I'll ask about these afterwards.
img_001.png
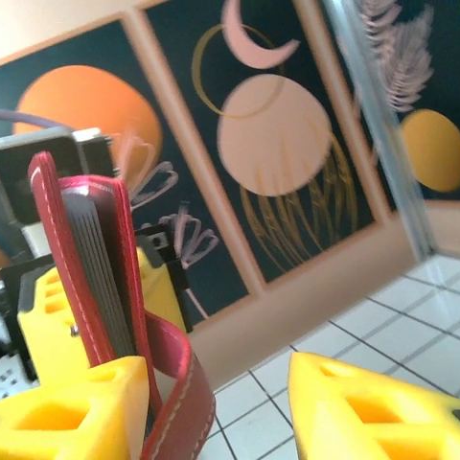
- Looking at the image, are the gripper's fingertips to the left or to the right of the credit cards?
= right
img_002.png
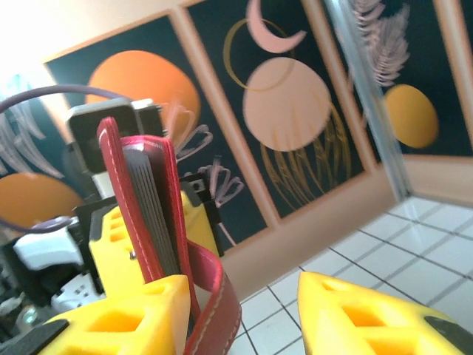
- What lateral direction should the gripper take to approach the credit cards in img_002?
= left
